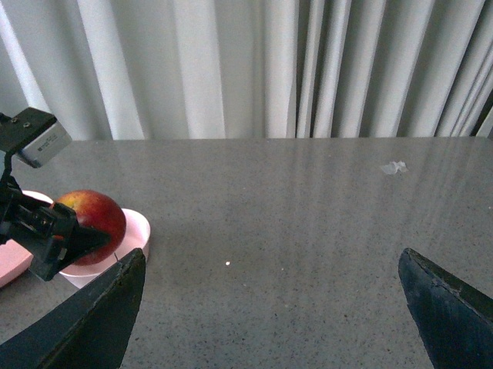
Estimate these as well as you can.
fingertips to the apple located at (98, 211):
28 cm
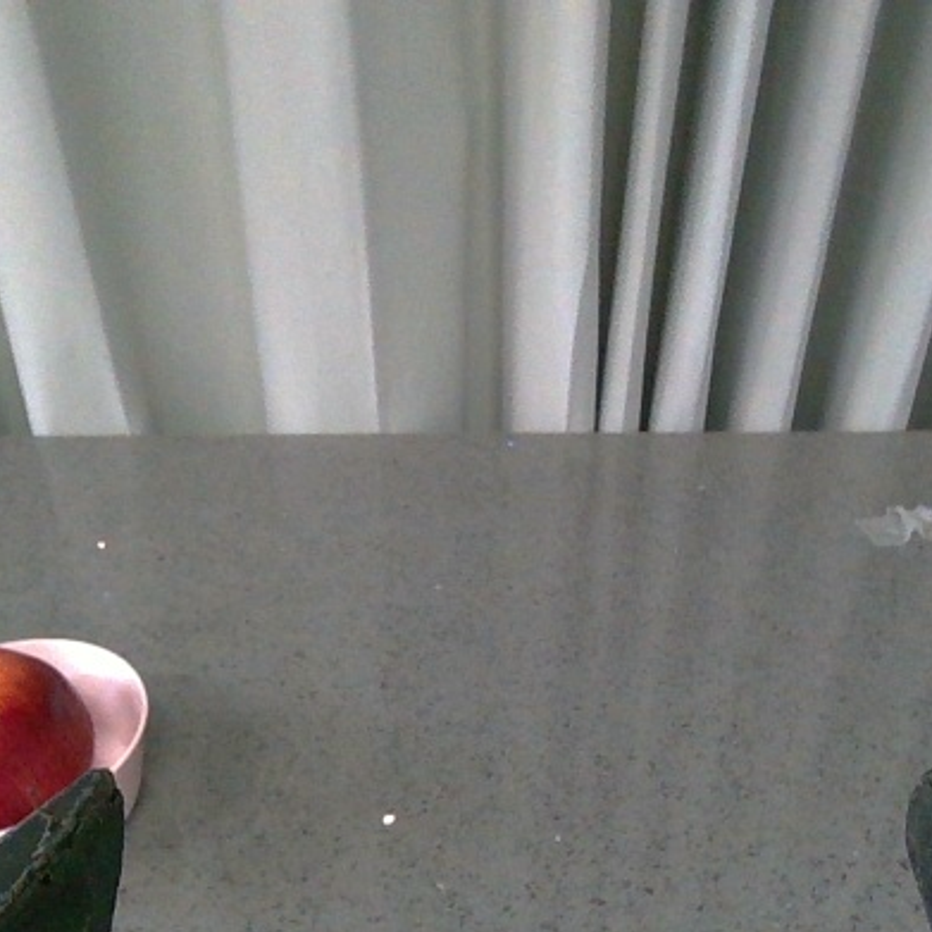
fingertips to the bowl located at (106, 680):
36 cm
